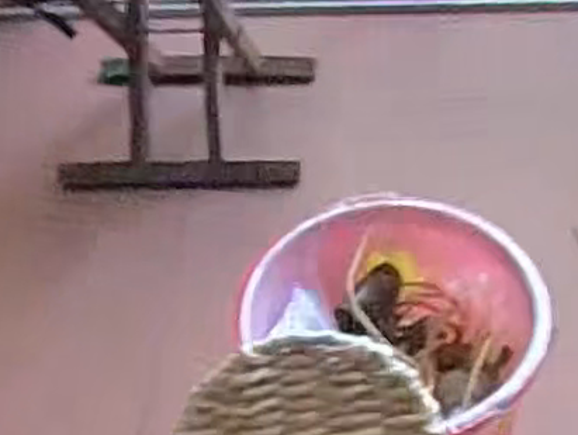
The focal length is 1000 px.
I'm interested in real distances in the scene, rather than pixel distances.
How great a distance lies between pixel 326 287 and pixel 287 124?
531 mm

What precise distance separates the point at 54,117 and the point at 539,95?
2.313 ft

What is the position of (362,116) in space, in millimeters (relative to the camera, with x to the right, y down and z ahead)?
(103, -143, 1403)

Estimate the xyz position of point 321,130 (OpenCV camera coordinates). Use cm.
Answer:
(4.5, -12.0, 137.2)

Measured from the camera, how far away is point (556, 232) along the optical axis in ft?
3.855

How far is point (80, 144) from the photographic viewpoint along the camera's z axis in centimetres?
142.6

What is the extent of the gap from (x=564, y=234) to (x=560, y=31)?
394 mm

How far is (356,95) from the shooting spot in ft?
4.595

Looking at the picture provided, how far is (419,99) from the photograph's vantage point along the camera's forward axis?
142.8cm

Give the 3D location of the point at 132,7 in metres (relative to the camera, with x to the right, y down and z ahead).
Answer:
(-0.193, -0.260, 1.245)

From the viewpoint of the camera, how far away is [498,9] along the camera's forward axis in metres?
1.451

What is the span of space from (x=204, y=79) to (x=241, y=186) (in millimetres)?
146

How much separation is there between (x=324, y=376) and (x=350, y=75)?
1018 mm

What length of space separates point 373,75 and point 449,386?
2.228 ft

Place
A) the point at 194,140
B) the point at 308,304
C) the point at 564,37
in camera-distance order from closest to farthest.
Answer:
the point at 308,304, the point at 194,140, the point at 564,37

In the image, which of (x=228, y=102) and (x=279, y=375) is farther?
(x=228, y=102)

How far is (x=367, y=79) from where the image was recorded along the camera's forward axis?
140.7 cm

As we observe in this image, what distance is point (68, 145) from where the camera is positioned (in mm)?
1437

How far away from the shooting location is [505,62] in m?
1.434

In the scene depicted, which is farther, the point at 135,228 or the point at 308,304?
the point at 135,228

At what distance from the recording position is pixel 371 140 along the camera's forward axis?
4.622 feet

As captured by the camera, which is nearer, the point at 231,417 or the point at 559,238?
the point at 231,417

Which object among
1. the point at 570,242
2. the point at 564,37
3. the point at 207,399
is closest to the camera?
the point at 207,399
